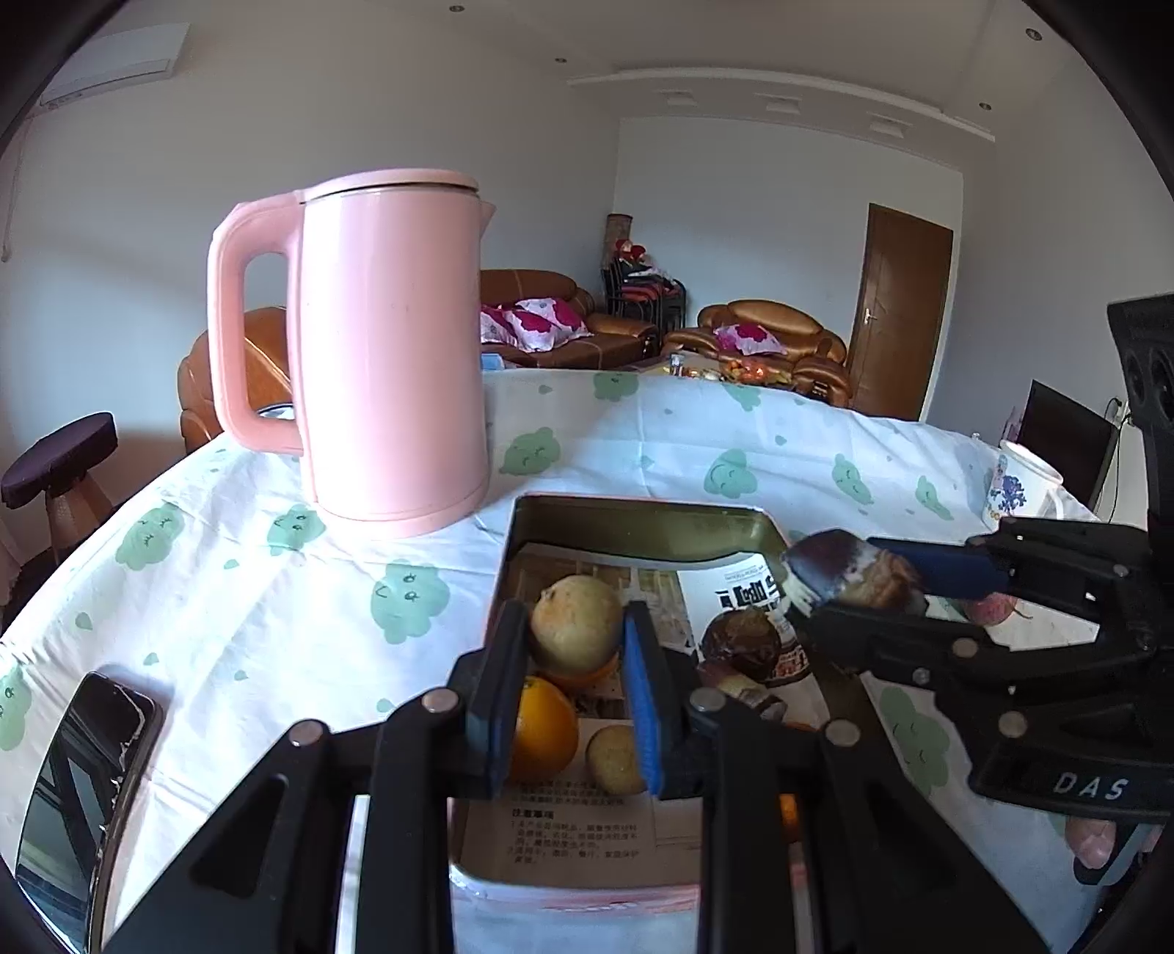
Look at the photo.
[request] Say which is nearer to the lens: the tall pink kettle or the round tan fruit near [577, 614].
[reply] The round tan fruit
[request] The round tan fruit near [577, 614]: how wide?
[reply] 0.022m
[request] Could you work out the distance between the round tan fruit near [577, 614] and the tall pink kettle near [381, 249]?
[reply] 0.217m
